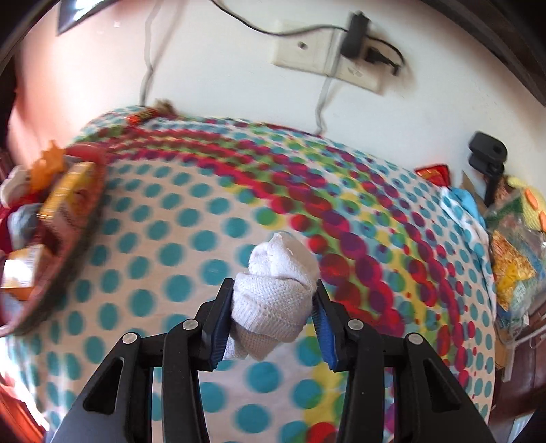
width of the white sock in mm? Number only.
34
Tell me: the dotted cloth or the white sock, which is nearer the camera?
white sock
